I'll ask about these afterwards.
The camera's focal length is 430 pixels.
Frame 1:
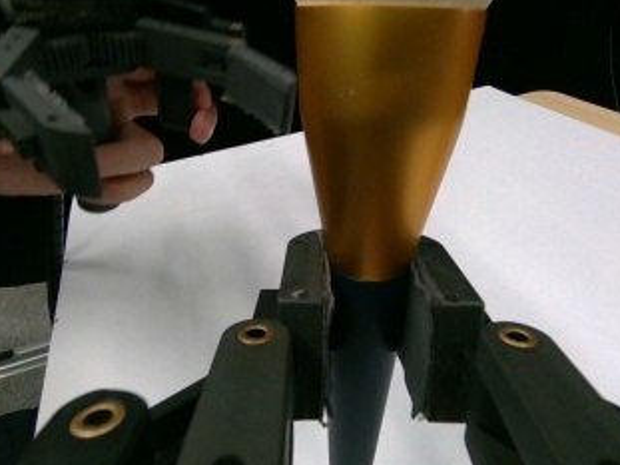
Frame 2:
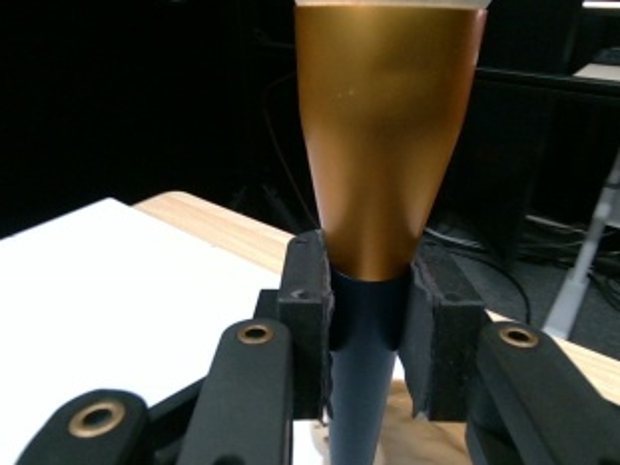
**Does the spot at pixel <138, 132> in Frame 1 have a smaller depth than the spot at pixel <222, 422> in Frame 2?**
no

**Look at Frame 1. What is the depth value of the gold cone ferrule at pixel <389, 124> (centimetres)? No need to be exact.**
6 cm

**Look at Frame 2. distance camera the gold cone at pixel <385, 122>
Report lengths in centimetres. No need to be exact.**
6 cm

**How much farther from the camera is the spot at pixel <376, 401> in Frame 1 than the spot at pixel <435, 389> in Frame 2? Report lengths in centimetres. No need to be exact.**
2 cm

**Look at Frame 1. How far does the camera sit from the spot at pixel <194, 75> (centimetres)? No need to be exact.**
20 cm

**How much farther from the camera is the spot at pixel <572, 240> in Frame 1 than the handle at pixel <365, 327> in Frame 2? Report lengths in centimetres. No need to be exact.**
21 cm

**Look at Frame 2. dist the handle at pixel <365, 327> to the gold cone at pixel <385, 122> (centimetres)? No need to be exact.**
4 cm

